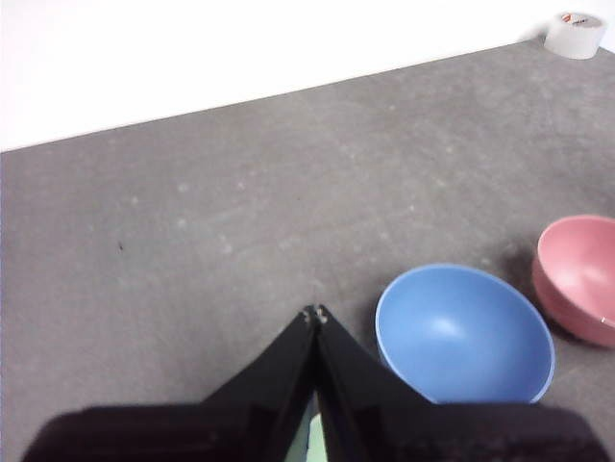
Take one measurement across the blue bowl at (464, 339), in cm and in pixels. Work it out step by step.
Physical span ≈ 14.8 cm
Edge pixels: (377, 334), (549, 332)
Span in the image = √((549 - 377)² + (334 - 332)²) = 172 px
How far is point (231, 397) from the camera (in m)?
0.08
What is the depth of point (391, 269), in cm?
52.7
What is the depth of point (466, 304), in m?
0.45
